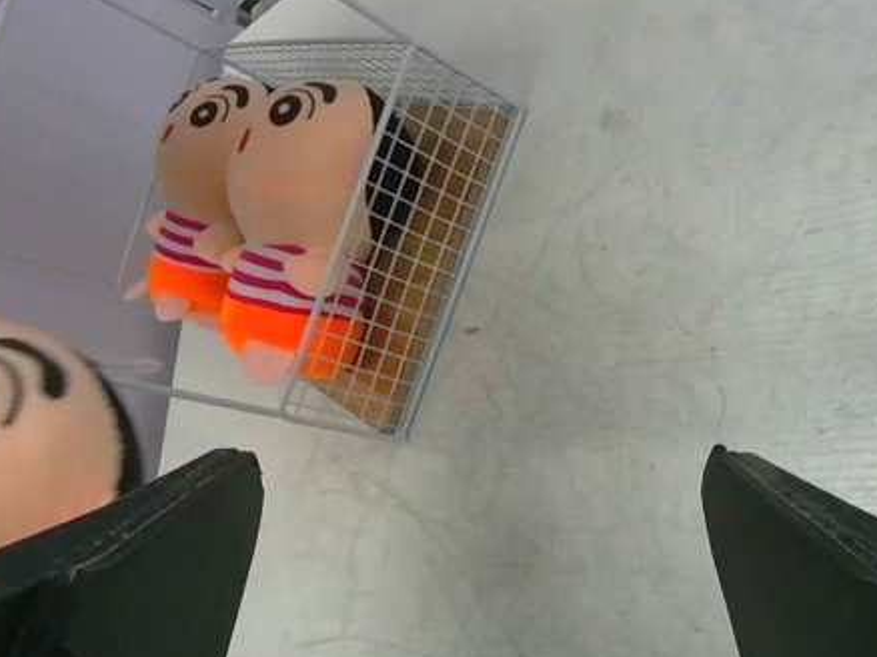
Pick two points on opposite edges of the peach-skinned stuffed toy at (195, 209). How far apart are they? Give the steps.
Actual size ≈ 17.0 cm
Edges: (174, 319), (221, 76)
Apparent size = √((221 − 174)² + (319 − 76)²) = 248 px
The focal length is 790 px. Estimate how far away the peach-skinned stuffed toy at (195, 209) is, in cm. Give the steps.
Depth = focal length × actual size / apparent size = 790 × 17.0 / 248 = 54.2 cm
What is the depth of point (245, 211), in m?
0.43
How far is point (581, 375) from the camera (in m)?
0.36
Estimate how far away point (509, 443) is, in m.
0.39
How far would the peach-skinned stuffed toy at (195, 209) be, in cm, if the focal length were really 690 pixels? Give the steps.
Depth = focal length × actual size / apparent size = 690 × 17.0 / 248 = 47.3 cm
